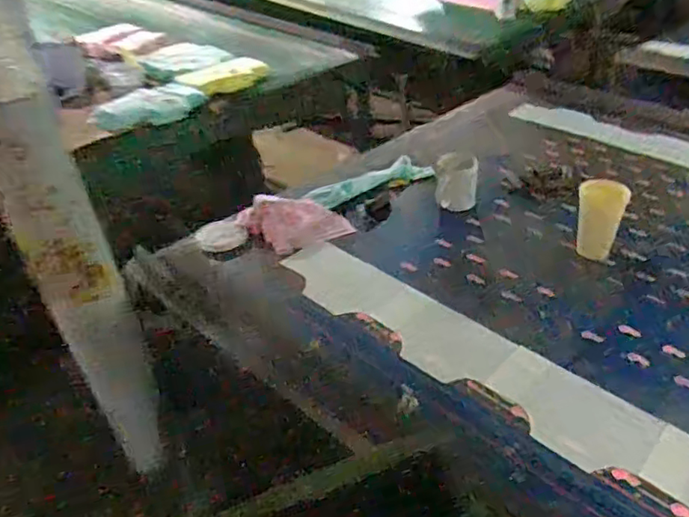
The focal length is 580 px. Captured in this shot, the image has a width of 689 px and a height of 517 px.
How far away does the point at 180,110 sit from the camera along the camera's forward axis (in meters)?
1.814

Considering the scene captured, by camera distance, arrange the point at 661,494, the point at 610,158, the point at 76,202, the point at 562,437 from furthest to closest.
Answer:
the point at 610,158, the point at 76,202, the point at 562,437, the point at 661,494

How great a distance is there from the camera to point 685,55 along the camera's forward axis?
2055 millimetres

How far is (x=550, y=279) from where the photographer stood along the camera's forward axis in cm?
101.5

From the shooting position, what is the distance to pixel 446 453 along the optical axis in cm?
73.1

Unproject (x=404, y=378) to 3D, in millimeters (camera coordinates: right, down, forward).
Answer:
(90, 178, 841)

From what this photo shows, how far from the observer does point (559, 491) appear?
675 mm

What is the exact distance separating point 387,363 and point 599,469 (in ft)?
1.095

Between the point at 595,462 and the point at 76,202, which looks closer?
the point at 595,462

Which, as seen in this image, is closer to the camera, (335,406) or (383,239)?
(335,406)

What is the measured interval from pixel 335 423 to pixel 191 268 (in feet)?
1.606

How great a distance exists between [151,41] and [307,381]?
1.874m

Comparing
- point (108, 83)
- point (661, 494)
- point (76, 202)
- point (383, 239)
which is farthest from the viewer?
point (108, 83)

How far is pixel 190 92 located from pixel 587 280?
1.337 meters

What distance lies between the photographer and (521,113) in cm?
175.2

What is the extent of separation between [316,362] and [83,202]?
1.409ft

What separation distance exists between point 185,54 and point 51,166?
1.495 metres

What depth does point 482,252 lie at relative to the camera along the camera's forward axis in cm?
109.4

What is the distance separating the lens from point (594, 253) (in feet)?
3.351

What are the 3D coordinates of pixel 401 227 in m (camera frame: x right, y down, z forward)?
(0.121, -0.062, 1.190)

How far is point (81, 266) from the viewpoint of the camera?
0.951 m

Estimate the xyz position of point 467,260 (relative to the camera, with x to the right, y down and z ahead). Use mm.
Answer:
(237, 5, 1085)

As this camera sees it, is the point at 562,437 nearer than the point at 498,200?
Yes
